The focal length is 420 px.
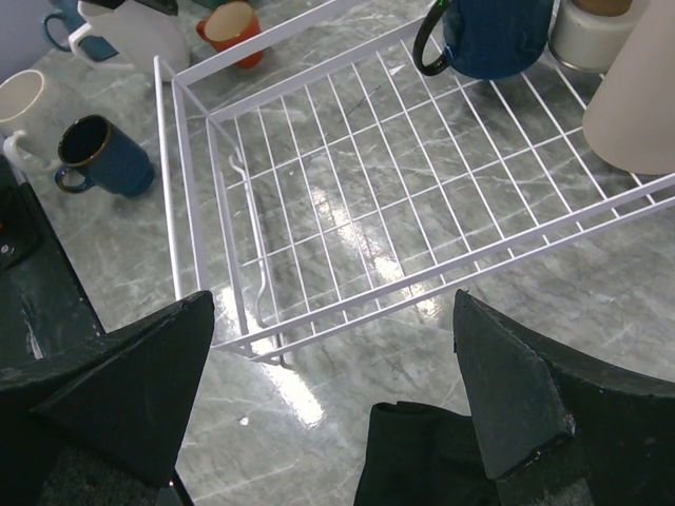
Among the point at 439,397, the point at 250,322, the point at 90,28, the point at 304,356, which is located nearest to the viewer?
the point at 439,397

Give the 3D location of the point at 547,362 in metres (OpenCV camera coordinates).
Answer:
(0.041, 0.022, 0.083)

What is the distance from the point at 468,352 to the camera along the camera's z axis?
0.129 m

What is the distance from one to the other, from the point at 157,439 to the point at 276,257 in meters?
0.302

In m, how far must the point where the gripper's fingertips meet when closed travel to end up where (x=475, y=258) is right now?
0.131

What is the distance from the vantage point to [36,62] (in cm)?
65.6

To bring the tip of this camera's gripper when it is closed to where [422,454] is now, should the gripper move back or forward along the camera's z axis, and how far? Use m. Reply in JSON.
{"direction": "forward", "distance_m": 0.143}

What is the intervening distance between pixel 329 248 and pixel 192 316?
26.8 cm

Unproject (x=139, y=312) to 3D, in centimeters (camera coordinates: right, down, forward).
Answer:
(-21.2, 6.3, 42.4)

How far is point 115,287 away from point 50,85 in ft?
0.830

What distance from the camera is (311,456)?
329 mm

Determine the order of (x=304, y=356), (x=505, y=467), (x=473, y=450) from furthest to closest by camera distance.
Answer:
(x=304, y=356) → (x=473, y=450) → (x=505, y=467)

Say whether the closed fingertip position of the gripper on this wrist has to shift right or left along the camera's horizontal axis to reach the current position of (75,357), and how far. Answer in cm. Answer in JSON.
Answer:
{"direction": "left", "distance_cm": 5.2}

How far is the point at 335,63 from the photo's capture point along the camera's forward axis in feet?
1.341

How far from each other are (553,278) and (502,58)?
0.610 feet

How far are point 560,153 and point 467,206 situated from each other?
9.5 cm

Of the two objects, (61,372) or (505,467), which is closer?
(61,372)

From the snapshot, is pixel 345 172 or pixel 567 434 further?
pixel 345 172

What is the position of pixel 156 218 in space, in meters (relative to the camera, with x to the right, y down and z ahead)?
(-0.213, -0.036, 0.465)

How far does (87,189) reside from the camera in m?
0.457

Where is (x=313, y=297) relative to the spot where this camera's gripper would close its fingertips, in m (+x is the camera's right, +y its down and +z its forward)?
(-0.024, 0.024, 0.229)

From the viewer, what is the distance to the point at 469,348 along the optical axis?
0.128m

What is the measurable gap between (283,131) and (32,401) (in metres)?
0.429

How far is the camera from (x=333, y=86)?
46.4 centimetres

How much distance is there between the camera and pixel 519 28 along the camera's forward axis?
0.316 m

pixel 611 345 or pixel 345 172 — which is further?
pixel 345 172

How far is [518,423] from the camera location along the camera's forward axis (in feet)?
0.299
